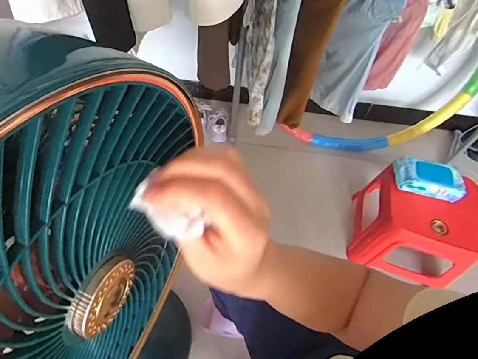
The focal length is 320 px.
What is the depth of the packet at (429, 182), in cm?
90.8
